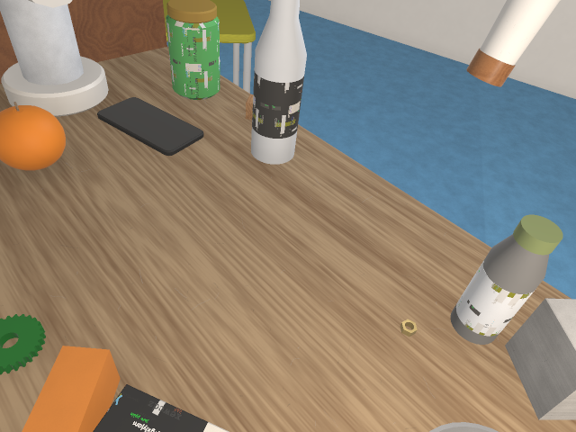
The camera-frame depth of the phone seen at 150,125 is 58 cm.
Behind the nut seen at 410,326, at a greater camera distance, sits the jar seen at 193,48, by 21 cm.
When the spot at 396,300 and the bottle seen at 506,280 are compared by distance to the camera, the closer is the bottle seen at 506,280.
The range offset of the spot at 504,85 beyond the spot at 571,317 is 217 cm.
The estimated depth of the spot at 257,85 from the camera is 50 cm.
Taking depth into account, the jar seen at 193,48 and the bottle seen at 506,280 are 50 cm apart.
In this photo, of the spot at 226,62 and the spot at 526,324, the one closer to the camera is the spot at 526,324.
